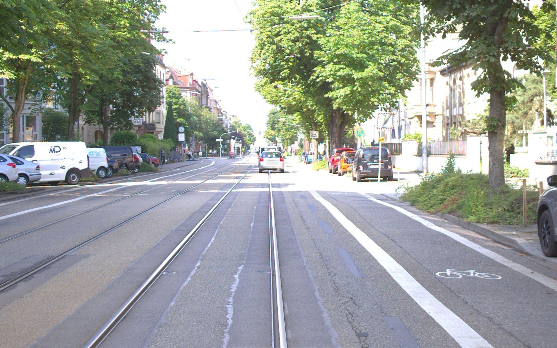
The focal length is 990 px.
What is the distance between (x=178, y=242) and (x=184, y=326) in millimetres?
8499

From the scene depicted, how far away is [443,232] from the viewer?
1985 centimetres

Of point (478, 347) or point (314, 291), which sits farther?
point (314, 291)

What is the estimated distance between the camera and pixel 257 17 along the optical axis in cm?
7006

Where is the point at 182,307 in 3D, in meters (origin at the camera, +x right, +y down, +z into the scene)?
(-0.95, 1.36, 9.94)

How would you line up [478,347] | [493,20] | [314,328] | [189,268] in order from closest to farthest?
[478,347], [314,328], [189,268], [493,20]

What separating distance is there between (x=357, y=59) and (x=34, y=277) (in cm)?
4226

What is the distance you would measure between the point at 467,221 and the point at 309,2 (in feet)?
163

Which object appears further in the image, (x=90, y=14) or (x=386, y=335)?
(x=90, y=14)

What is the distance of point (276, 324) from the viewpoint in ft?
29.4

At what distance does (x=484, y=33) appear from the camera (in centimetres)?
2298

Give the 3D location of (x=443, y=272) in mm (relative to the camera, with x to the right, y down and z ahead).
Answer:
(2241, 1366, 13368)

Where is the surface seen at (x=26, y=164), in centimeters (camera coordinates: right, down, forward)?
(-968, -22, 3855)

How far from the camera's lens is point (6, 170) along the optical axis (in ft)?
124

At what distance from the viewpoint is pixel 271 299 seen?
34.7ft

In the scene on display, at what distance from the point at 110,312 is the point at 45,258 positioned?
5.37 metres

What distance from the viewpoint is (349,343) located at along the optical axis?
26.5 ft

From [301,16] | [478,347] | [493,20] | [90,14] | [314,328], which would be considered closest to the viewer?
[478,347]

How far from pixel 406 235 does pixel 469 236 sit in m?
1.44

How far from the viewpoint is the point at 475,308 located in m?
10.2

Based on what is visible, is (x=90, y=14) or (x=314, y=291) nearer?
(x=314, y=291)

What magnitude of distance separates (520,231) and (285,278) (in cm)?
829

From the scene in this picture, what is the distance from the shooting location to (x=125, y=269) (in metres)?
13.3
